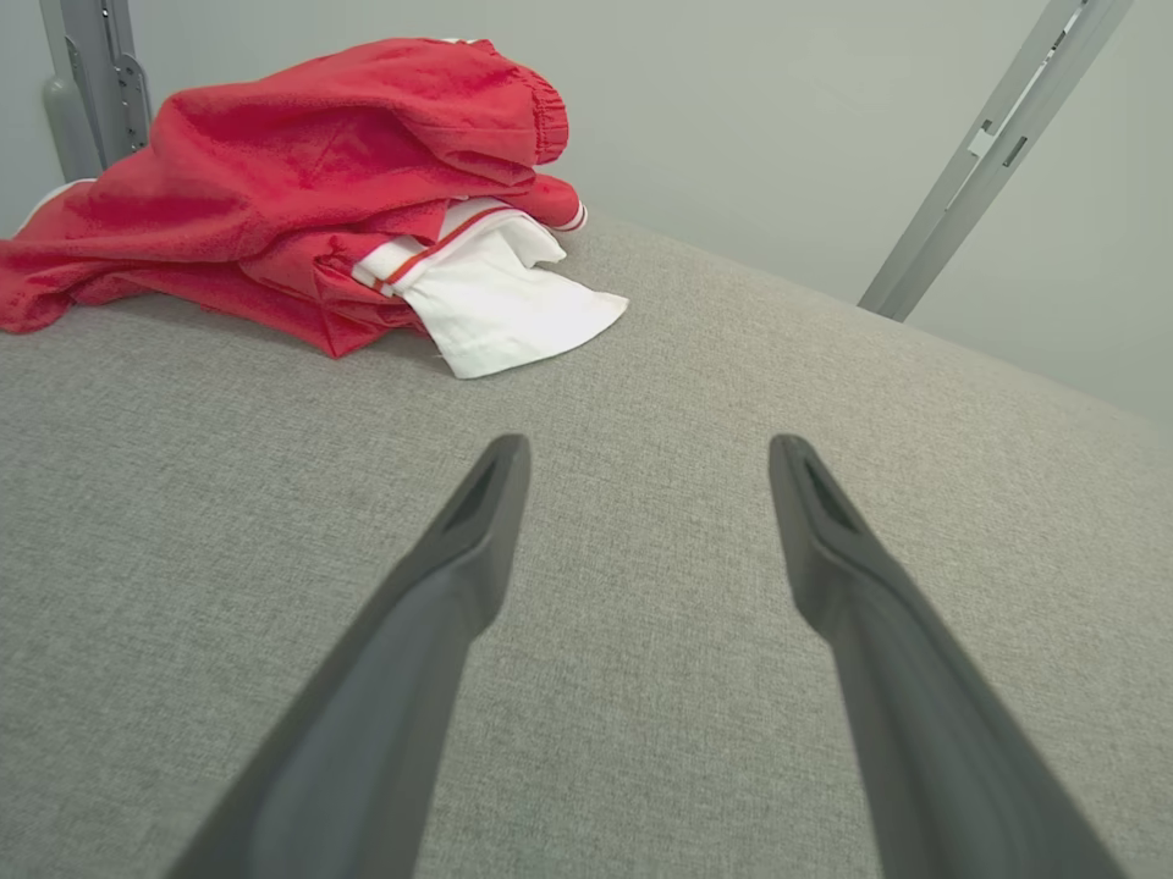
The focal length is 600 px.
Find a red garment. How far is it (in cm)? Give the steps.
Position in the image: (307, 162)
Endpoints: (227, 86), (291, 333)
Size in pixels = √((291 − 227)² + (333 − 86)²) = 255 px
Actual size ≈ 9.7 cm
Distance from the camera = focal length × actual size ÷ size in pixels = 600 × 9.7 ÷ 255 = 22.8 cm
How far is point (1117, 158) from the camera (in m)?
0.668
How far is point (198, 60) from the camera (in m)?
0.698
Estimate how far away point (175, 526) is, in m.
0.194
